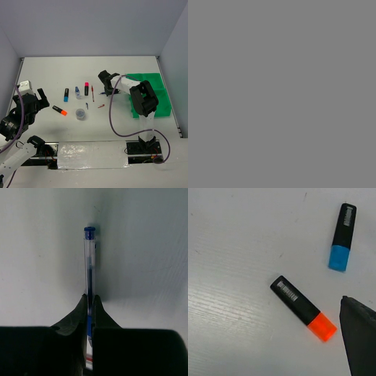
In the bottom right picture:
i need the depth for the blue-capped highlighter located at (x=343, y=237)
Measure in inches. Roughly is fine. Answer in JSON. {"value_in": 16}
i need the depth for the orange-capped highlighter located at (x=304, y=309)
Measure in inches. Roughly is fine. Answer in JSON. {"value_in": 15}
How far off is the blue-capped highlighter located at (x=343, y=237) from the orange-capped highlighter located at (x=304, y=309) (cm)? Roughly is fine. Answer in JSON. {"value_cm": 12}
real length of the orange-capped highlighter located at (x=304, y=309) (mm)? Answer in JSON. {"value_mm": 104}
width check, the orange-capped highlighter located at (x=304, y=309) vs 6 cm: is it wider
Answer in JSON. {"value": false}
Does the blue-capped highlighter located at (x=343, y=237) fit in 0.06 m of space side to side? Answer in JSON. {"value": true}
